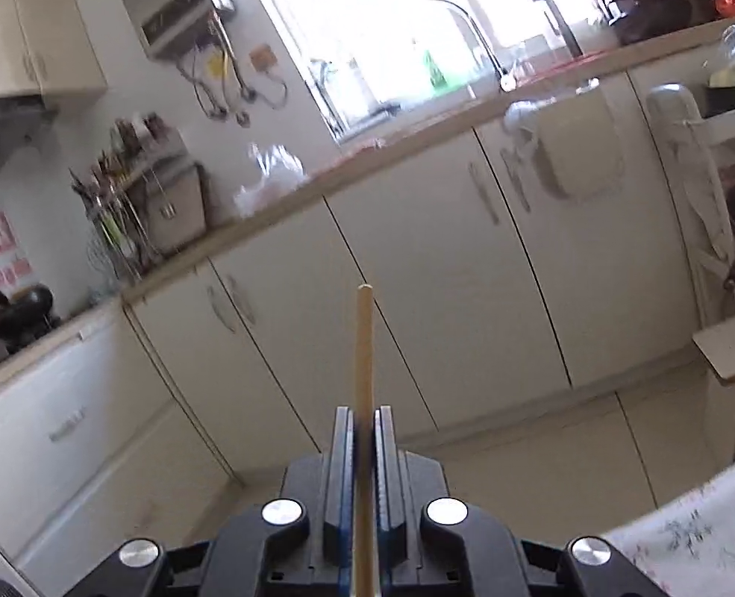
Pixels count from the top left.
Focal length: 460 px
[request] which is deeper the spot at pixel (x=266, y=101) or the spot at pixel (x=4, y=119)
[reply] the spot at pixel (x=266, y=101)
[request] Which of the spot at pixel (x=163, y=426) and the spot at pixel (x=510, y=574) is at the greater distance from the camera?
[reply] the spot at pixel (x=163, y=426)
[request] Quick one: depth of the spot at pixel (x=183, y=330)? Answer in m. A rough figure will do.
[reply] ~1.3 metres
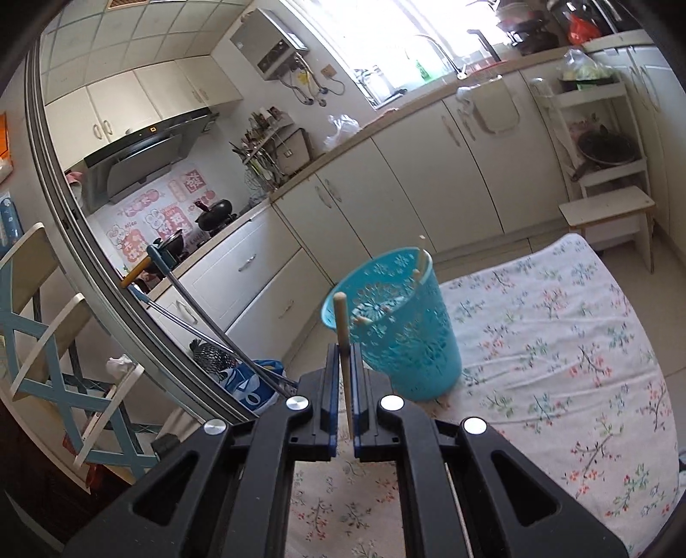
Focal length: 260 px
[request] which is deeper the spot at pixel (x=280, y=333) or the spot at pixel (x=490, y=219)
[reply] the spot at pixel (x=280, y=333)
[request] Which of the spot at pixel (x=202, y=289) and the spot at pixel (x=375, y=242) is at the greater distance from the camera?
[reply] the spot at pixel (x=375, y=242)
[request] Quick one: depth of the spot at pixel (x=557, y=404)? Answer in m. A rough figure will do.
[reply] ~0.2 metres
